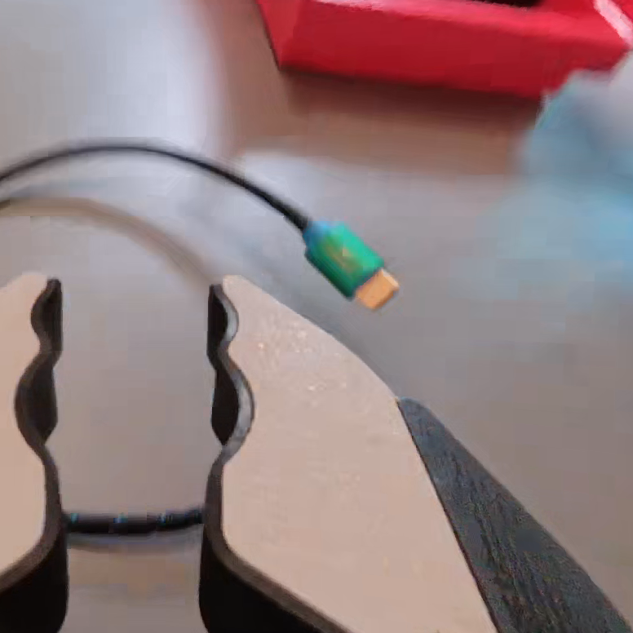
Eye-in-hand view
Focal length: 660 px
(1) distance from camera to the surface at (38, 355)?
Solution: About 9.4 centimetres.
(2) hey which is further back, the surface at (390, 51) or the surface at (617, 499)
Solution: The surface at (390, 51).
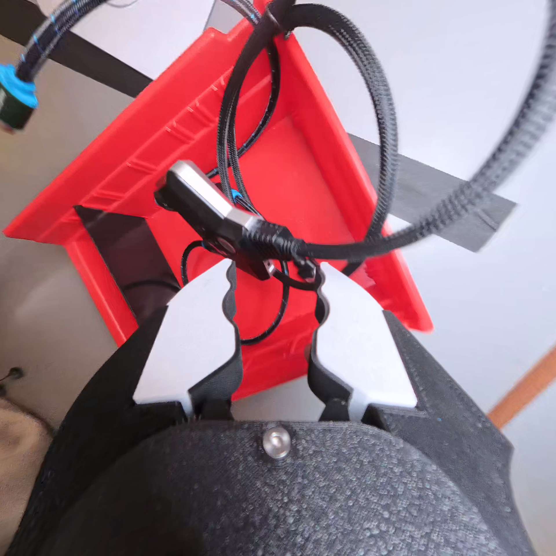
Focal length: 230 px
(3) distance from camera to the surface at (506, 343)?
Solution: About 20.8 centimetres.
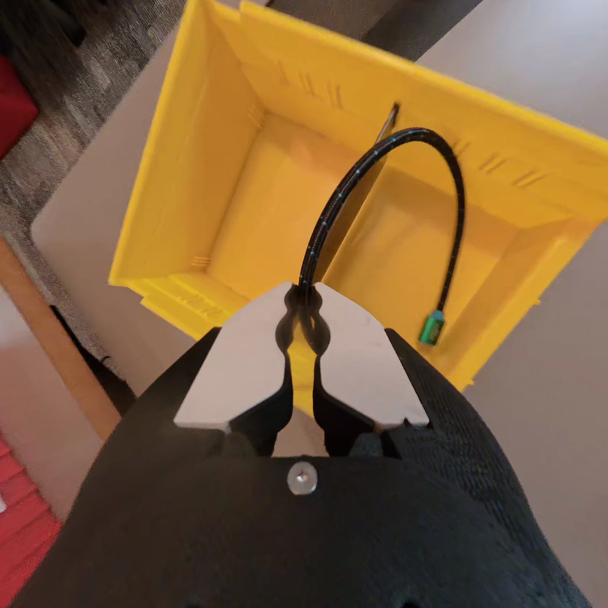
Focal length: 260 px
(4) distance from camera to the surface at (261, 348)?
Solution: About 8.6 centimetres.
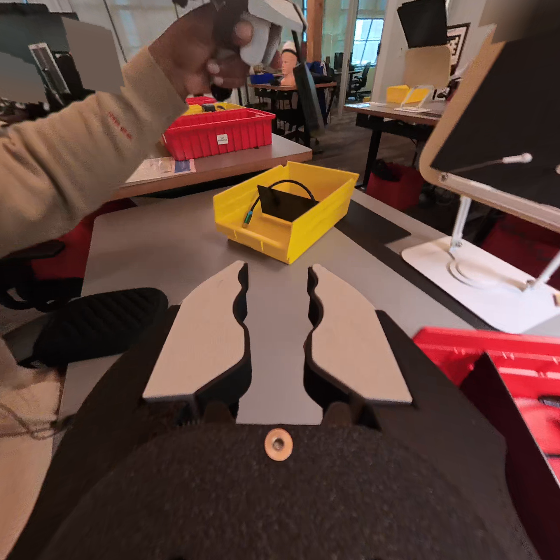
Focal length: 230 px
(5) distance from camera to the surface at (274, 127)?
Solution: About 391.1 centimetres.
